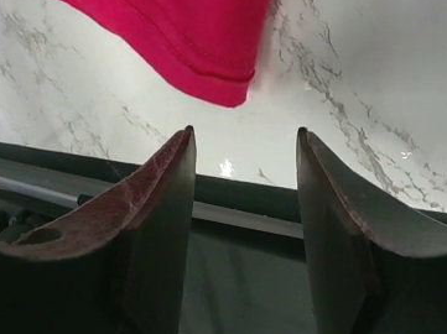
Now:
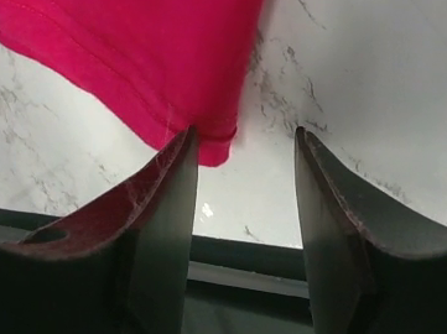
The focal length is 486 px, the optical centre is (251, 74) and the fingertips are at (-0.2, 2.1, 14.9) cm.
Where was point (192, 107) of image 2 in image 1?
[213, 48]
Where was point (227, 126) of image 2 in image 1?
[245, 69]
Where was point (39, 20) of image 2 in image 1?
out of view
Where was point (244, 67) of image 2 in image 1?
[264, 13]
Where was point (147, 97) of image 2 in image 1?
[171, 38]
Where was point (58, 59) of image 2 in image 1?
[87, 2]
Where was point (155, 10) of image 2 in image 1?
out of view
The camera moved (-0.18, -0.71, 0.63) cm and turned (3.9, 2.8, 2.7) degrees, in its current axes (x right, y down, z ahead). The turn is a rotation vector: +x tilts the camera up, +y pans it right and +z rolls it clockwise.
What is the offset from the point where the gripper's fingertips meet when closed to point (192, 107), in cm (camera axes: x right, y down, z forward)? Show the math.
In image 1: (213, 48)
Lens distortion: small
Without the rotation = (213, 48) rotated by (-3.9, -2.8, -2.7) degrees = (189, 83)
Parallax in y = 83 - 107 = -24 px
Pixels from centre = 83 - 74 = 9 px
Depth = (focal length * move down - pixels from centre * move ahead) / parallax = (486 * (-0.71) - 9 * 0.63) / (-24) = (-345.06 - 5.67) / (-24) = -350.73 / (-24) = 14.6 cm
Right of the camera = (x - centre x) * depth / focal length = (192 - 251) * 14.6 / 486 = -1.8 cm
Down from the camera = (y - centre y) * depth / focal length = (107 - 74) * 14.6 / 486 = 1.0 cm
Offset = (right, down, depth) - fingertips = (-1.8, 1.0, 14.6) - (-0.2, 2.1, 14.9) = (-1.6, -1.1, -0.3) cm
Is that point where the fingertips would close? maybe
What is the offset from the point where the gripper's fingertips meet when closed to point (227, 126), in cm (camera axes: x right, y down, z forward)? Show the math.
In image 1: (245, 69)
Lens distortion: small
Without the rotation = (245, 69) rotated by (-3.9, -2.8, -2.7) degrees = (222, 103)
Parallax in y = 103 - 126 = -23 px
Pixels from centre = 103 - 74 = 29 px
Depth = (focal length * move down - pixels from centre * move ahead) / parallax = (486 * (-0.71) - 29 * 0.63) / (-23) = (-345.06 - 18.27) / (-23) = -363.33 / (-23) = 15.8 cm
Right of the camera = (x - centre x) * depth / focal length = (227 - 251) * 15.8 / 486 = -0.8 cm
Down from the camera = (y - centre y) * depth / focal length = (126 - 74) * 15.8 / 486 = 1.7 cm
Offset = (right, down, depth) - fingertips = (-0.8, 1.7, 15.8) - (-0.2, 2.1, 14.9) = (-0.6, -0.4, 0.9) cm
Is that point where the fingertips would close? maybe
